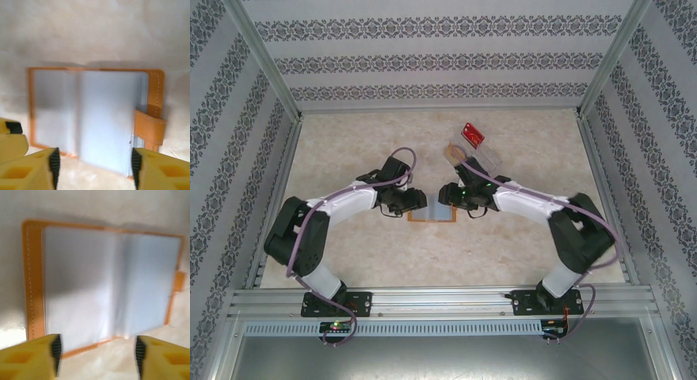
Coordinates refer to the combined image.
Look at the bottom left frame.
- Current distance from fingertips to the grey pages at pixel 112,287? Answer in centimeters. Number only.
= 5.2
